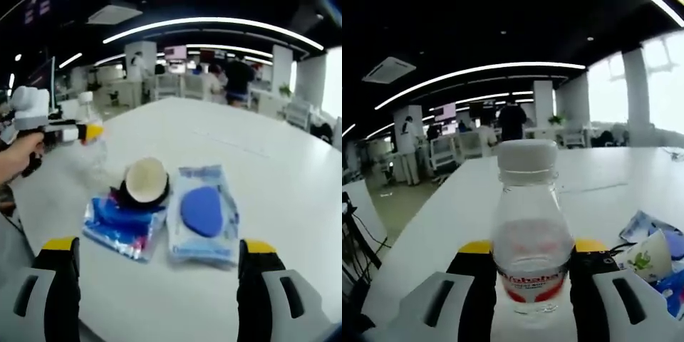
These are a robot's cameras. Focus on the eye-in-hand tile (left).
<question>Tell me the distance from the camera to the point at (80, 268).</question>
<answer>approximately 171 millimetres</answer>
<question>Would you say the cup at (146, 180) sits under 500 millimetres away from the camera? Return a boolean.</question>
<answer>true</answer>
<question>Estimate the distance that separates the cup at (146, 180) and the point at (80, 268).</question>
<answer>approximately 189 millimetres</answer>
<question>Is the point at (75, 161) nearer than 200 millimetres to the camera or not? Return a boolean.</question>
<answer>false</answer>
<question>More than 7000 millimetres between the camera and the point at (111, 61)? Return a boolean.</question>
<answer>false</answer>
